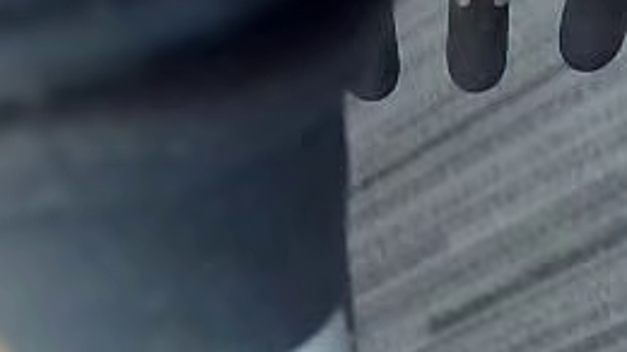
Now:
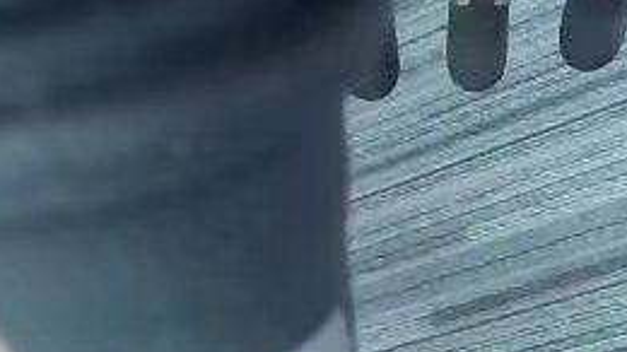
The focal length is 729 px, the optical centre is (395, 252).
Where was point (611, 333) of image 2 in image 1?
[604, 313]
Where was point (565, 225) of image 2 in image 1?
[542, 216]
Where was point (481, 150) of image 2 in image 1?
[448, 155]
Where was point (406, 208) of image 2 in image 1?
[387, 223]
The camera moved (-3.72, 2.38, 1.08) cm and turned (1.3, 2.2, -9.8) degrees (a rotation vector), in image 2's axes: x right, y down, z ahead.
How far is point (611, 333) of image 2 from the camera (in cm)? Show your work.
In image 1: (604, 313)
Lens distortion: small
Without the rotation = (604, 313) rotated by (-1.3, -2.2, 9.8) degrees = (560, 361)
Shift in x = 560 − 611 = -51 px
Pixels from centre = 560 − 395 = 165 px
Depth = (focal length × move right − pixels from centre × move ahead) / shift = (729 × (-3.72) − 165 × 1.08) / (-51) = (-2711.88 − 178.2) / (-51) = -2890.08 / (-51) = 56.7 cm
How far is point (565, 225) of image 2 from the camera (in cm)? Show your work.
In image 1: (542, 216)
Lens distortion: small
Without the rotation = (542, 216) rotated by (-1.3, -2.2, 9.8) degrees = (516, 256)
Shift in x = 516 − 565 = -49 px
Pixels from centre = 516 − 395 = 121 px
Depth = (focal length × move right − pixels from centre × move ahead) / shift = (729 × (-3.72) − 121 × 1.08) / (-49) = (-2711.88 − 130.68) / (-49) = -2842.56 / (-49) = 58.0 cm
